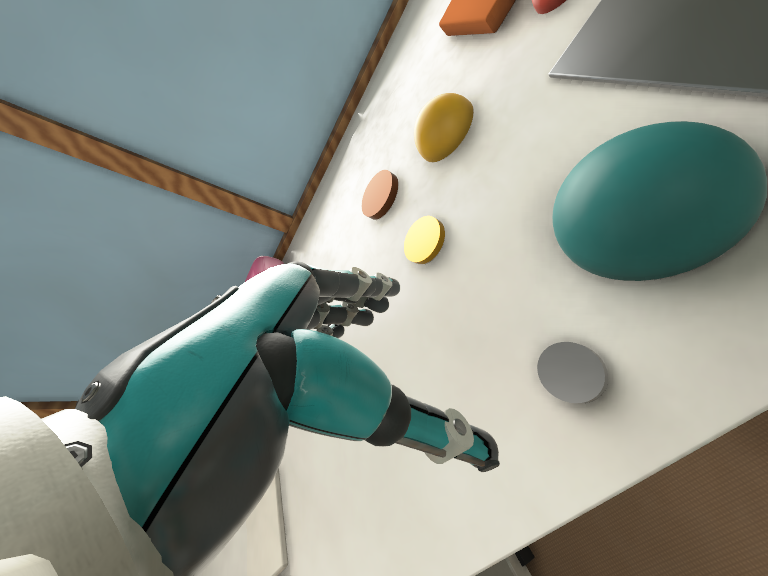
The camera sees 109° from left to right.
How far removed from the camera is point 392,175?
17.83 inches

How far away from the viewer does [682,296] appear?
0.177 m

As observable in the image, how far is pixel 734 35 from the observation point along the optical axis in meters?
0.182

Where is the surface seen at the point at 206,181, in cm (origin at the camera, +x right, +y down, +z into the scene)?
(-42.9, -25.8, 66.9)

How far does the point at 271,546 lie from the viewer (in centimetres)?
47.5

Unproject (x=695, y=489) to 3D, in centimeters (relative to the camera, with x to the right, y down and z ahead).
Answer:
(69.9, 45.2, 62.2)

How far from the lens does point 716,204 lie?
0.495 feet

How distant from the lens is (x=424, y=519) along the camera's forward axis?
0.915ft

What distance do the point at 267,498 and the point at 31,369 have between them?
0.840 metres

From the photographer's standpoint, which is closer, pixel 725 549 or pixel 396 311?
pixel 396 311

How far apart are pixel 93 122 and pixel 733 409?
937mm

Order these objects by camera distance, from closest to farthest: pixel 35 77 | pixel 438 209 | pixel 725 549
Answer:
pixel 438 209, pixel 35 77, pixel 725 549

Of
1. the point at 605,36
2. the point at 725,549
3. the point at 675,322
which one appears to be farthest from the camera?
the point at 725,549

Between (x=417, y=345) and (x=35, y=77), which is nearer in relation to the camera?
(x=417, y=345)

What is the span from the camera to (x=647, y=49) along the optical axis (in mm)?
218

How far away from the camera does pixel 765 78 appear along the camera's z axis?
0.167 m

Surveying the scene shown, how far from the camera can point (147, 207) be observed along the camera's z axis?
65.7 cm

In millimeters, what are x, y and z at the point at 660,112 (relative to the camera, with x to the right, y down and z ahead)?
(207, -132, 207)

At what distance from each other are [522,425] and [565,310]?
10.2cm

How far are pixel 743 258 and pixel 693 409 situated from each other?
0.093m

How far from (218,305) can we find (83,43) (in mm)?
767

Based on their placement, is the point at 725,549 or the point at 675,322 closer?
the point at 675,322

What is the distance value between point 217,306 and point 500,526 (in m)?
0.283
